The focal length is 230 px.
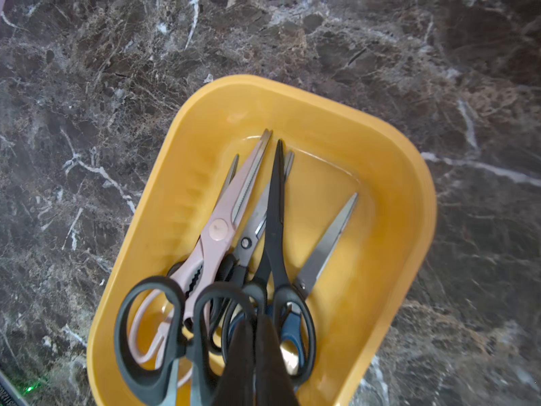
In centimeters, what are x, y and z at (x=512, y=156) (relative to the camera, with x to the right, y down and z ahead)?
(16.2, -2.9, 17.1)

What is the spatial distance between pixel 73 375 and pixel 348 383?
1.008ft

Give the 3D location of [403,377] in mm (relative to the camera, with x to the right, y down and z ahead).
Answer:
(96, 120, 177)

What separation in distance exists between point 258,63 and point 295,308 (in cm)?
20.2

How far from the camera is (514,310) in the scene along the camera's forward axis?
0.547 ft

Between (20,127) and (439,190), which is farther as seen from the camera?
(20,127)

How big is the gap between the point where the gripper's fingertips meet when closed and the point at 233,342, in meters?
0.017

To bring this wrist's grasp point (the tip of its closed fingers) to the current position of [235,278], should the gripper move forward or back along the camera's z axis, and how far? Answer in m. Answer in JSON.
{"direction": "forward", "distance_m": 0.094}

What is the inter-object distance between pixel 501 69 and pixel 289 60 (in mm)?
150

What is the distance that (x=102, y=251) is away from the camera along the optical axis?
0.237 meters

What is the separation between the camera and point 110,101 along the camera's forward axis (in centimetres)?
24.4

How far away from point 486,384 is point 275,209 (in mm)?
178

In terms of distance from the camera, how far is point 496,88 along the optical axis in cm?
17.5

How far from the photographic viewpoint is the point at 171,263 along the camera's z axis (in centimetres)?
20.4

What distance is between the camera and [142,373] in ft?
0.351

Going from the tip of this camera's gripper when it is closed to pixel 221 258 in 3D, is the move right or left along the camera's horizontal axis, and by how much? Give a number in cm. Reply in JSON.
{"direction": "left", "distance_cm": 3.1}

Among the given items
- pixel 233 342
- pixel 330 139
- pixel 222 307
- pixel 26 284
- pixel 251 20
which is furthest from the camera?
pixel 26 284

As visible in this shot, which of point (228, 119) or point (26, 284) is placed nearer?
point (228, 119)

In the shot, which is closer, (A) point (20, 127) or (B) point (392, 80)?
(B) point (392, 80)

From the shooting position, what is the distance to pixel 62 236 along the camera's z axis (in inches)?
9.85

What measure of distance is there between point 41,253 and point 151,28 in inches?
11.22

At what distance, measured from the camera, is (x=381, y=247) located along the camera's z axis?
0.166 metres

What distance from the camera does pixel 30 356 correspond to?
252 mm

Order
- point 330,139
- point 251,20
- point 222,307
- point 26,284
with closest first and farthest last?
point 330,139
point 222,307
point 251,20
point 26,284

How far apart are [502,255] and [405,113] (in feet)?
0.367

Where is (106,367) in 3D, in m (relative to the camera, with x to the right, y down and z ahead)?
(-0.129, 0.120, 0.165)

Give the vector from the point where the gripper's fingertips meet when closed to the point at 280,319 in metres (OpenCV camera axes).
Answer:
(0.015, 0.032, 0.079)
